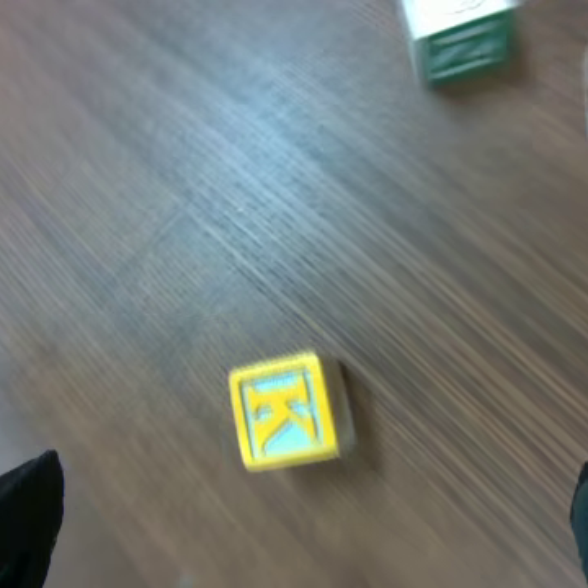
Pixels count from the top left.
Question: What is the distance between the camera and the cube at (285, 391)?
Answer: 16.2 centimeters, roughly.

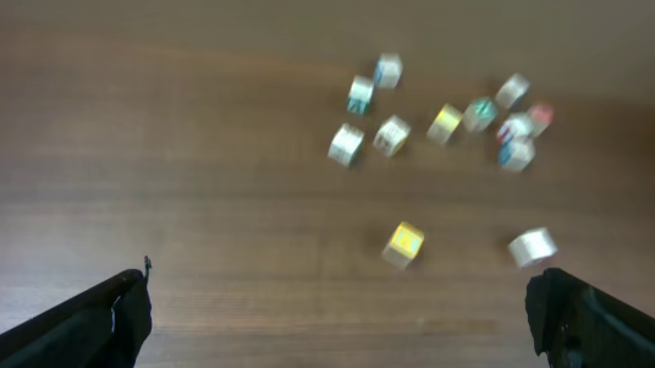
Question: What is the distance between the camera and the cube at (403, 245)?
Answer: 41.9 centimeters, roughly.

